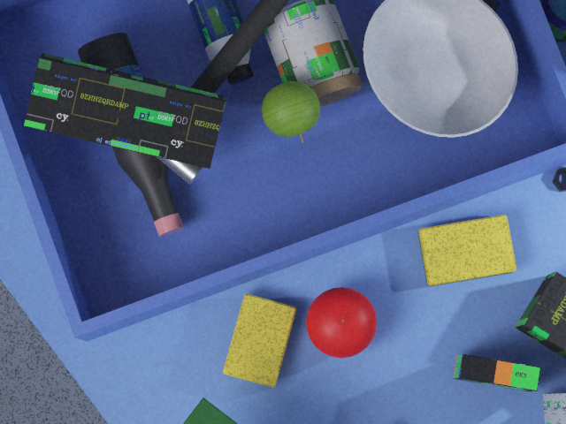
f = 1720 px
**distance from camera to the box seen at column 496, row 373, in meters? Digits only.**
1.88

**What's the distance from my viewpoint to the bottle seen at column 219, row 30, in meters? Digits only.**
1.94

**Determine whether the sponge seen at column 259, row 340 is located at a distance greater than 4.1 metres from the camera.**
Nope.

